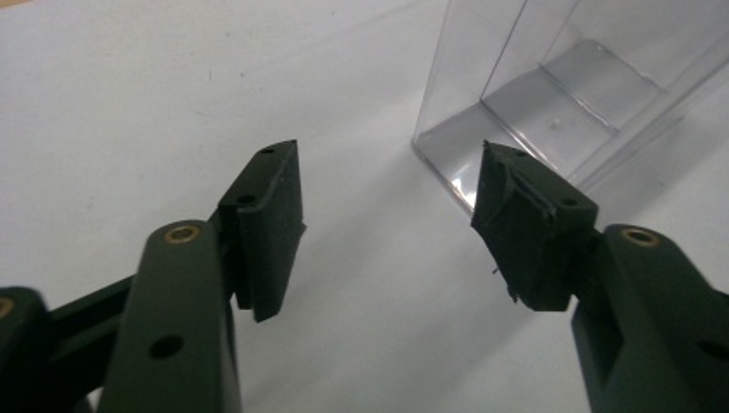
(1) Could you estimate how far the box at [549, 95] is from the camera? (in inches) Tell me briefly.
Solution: Estimated at 6.9 in.
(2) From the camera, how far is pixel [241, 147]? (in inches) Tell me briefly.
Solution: Approximately 6.0 in.
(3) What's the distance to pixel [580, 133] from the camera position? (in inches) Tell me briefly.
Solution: Its depth is about 6.6 in.
